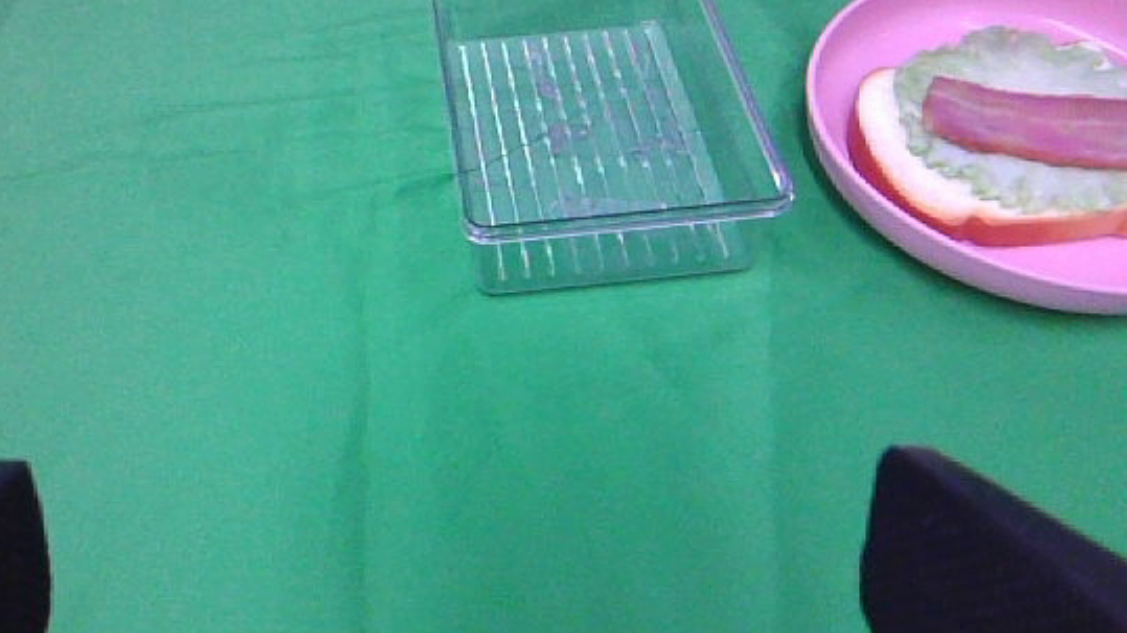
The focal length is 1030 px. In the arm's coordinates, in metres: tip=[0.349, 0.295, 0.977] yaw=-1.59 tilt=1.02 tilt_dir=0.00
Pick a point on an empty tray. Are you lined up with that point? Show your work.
Empty tray: at (603, 113)
Spot straight below the gripper: below the image
Gap right in the image ~ 0.073 m
Gap up in the image ~ 0.320 m
Image right, in the arm's axes = (cos(yaw), sin(yaw)) = (cos(-1.59), sin(-1.59)) = (-0.019, -1.000)
Image up, in the arm's axes = (-sin(yaw), cos(yaw)) = (1.000, -0.019)
Move = gap right * image right + gap up * image up = 0.073 * (-0.019, -1.000) + 0.320 * (1.000, -0.019) = (0.319, -0.079) m
New position = tip + move = (0.349, 0.295) + (0.319, -0.079) = (0.668, 0.216) m
Distance to move = sqrt(0.319**2 + (-0.079)**2) = 0.329 m
Lined up (within 0.02 m)? 0.329 >= 0.02, so no
